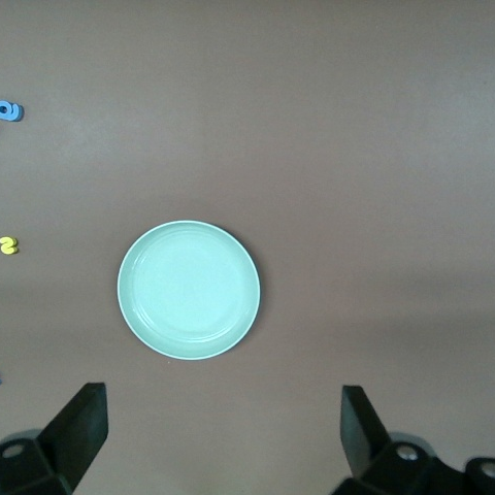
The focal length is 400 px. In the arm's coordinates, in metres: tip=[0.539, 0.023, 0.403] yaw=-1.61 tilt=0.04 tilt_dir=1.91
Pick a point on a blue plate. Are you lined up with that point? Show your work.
Blue plate: pixel (188, 277)
Going straight down, the gripper lands at: (254, 253)
Offset right in the picture ≈ -0.096 m
Offset up in the picture ≈ -0.035 m
Picture right, in the arm's axes = (cos(yaw), sin(yaw)) = (cos(-1.61), sin(-1.61)) = (-0.039, -0.999)
Picture up, in the arm's axes = (-sin(yaw), cos(yaw)) = (0.999, -0.039)
Move = offset right · picture right + offset up · picture up = -0.096 · (-0.039, -0.999) + (-0.035) · (0.999, -0.039) = (-0.031, 0.097) m
New position = tip + move = (0.539, 0.023) + (-0.031, 0.097) = (0.508, 0.120) m
Length of the move = √((-0.031)² + 0.097²) = 0.102 m
Lined up (within 0.02 m)? 0.102 ≥ 0.02, so no
